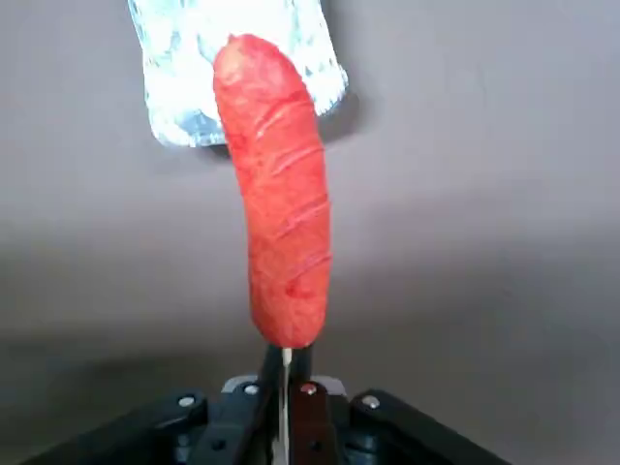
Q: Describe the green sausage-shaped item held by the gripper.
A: The sausage-shaped item is actually red, with shallow diagonal marks along its side.
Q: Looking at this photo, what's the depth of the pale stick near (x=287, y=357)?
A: 5.0 inches
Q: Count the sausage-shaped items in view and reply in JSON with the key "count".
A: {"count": 1}
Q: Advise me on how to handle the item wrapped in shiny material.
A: Grip it gently by its sides so the thin, foil-like covering doesn't tear.
